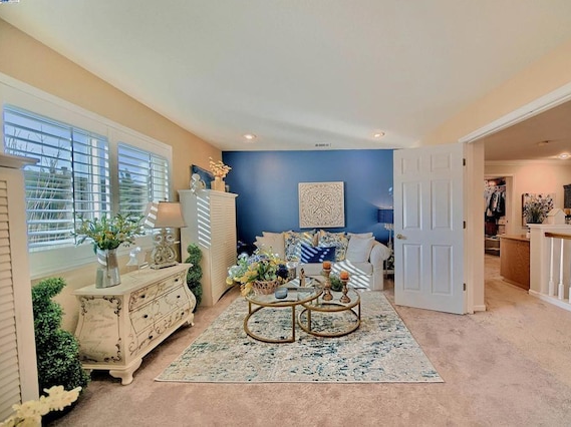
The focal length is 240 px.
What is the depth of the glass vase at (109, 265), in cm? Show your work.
Endpoints: (109, 249), (107, 287)
Actual span ≈ 30.0 cm
Span in the image = √((109 − 107)² + (287 − 249)²) = 38 px
Depth = focal length × actual span / span in the image = 240 × 30.0 / 38 = 189.5 cm
